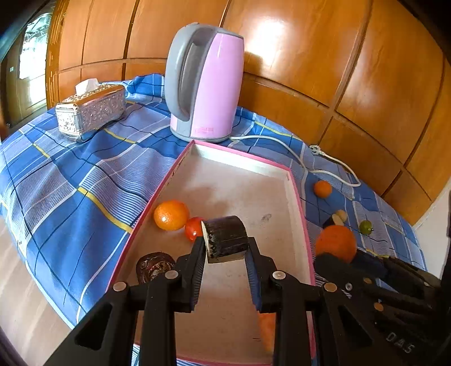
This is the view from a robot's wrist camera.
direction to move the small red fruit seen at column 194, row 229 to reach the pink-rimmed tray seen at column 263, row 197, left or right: right
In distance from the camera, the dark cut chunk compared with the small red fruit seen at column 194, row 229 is closer.
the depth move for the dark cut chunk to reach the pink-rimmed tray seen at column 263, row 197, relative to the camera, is farther
